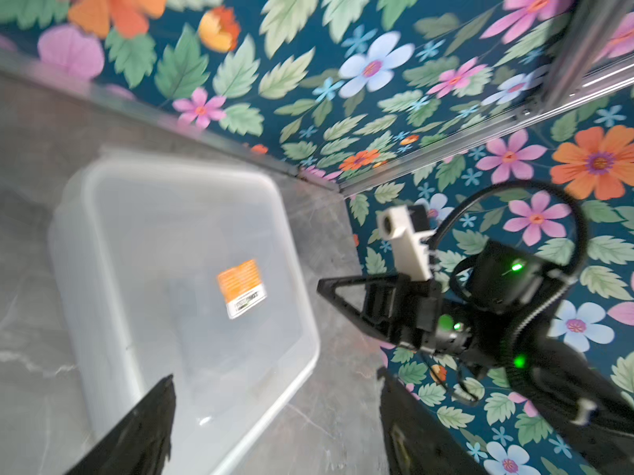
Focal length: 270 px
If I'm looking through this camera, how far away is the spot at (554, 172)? Close to 22.1in.
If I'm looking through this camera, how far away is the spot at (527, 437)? Close to 23.2in.
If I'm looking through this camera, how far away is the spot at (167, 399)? Close to 3.2in.
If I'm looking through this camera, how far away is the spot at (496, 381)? Close to 24.0in.
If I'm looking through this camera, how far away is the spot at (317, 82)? Close to 12.6in.
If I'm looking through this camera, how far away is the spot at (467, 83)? Close to 16.8in.
